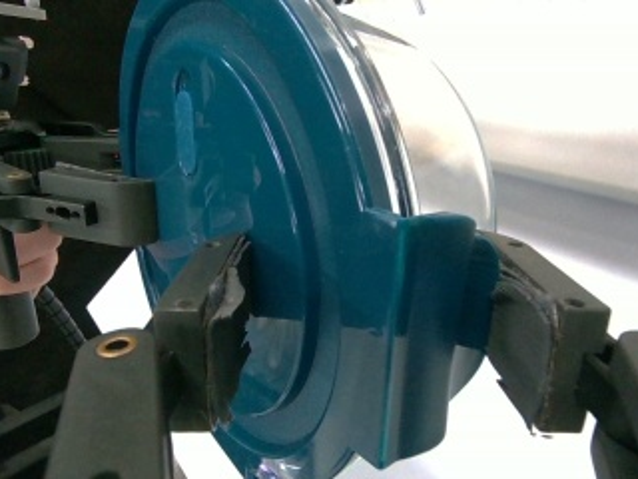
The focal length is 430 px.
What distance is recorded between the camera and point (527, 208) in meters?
0.275

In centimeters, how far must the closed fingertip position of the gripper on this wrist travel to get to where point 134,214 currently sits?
8.0

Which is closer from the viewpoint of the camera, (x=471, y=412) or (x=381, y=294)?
(x=381, y=294)

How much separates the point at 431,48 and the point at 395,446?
0.384 metres

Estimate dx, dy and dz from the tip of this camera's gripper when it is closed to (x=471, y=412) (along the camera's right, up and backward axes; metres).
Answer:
(0.073, -0.085, -0.120)

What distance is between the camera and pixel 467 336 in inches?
3.47

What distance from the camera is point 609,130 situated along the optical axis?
10.06 inches

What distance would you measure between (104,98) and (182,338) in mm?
1191

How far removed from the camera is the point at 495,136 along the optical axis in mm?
300

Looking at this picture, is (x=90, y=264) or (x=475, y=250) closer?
(x=475, y=250)

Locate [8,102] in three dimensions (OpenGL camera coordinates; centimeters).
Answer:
(-14.5, 6.4, -20.1)

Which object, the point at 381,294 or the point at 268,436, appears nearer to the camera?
the point at 381,294

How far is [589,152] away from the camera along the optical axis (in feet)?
0.840

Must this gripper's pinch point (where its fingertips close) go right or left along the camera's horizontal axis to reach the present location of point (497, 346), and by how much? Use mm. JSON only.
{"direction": "right", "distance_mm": 25}

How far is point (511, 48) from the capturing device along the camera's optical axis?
1.091 ft

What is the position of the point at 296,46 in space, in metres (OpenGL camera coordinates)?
(-0.004, 0.035, -0.079)

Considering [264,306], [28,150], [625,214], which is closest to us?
[264,306]

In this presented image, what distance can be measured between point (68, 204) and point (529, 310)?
0.141m

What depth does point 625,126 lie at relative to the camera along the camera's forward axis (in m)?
0.251

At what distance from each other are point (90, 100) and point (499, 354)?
120.3 cm

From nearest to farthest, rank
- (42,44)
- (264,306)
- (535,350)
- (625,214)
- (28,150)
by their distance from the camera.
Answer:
(535,350)
(264,306)
(28,150)
(625,214)
(42,44)

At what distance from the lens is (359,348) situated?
0.080 metres

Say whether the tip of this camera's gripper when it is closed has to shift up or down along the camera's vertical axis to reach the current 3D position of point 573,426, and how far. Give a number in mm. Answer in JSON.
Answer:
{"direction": "down", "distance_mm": 22}

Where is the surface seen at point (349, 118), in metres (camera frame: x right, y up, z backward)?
(0.005, 0.021, -0.075)

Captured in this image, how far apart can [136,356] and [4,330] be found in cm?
21.3

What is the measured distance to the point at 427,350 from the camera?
76mm

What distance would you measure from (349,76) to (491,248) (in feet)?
0.142
